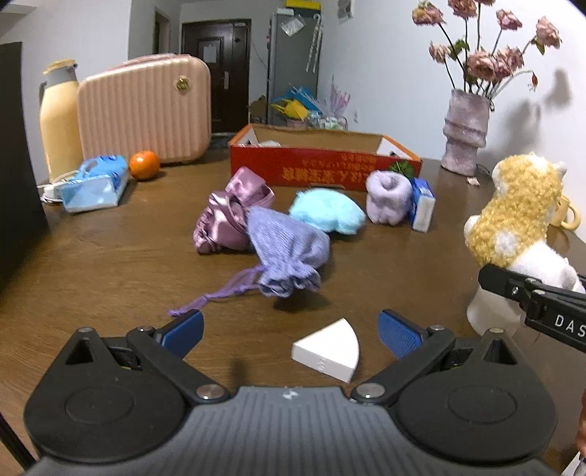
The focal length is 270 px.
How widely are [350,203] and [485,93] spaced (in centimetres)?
59.3

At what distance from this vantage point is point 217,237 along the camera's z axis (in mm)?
271

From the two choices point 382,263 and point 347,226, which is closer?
point 382,263

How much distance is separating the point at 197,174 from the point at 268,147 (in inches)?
6.57

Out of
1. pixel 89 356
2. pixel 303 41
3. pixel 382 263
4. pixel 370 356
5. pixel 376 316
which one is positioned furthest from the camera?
pixel 303 41

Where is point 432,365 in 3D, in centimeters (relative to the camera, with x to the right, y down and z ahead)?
(4.4, 3.8, 7.1)

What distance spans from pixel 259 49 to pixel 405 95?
3740mm

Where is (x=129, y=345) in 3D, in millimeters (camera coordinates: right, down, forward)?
(-57, 36, 79)

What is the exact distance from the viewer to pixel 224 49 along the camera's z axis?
3.65 metres

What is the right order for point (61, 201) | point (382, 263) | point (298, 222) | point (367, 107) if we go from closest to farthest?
point (298, 222) < point (382, 263) < point (61, 201) < point (367, 107)

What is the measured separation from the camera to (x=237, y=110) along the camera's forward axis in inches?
169.59

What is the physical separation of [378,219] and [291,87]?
2.89 metres

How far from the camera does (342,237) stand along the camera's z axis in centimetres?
32.5

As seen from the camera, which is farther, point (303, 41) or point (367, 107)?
point (303, 41)

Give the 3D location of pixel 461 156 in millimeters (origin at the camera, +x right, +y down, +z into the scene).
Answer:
(471, -243, 625)

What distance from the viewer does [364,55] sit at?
155.1 cm

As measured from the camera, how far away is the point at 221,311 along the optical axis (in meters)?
0.22

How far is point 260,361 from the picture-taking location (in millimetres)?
180

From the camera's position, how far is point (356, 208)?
12.84 inches

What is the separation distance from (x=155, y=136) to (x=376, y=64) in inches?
61.87

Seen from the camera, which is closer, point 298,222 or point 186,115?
point 298,222

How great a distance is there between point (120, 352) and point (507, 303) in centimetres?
24.8

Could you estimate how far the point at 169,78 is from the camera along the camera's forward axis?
16.80 inches
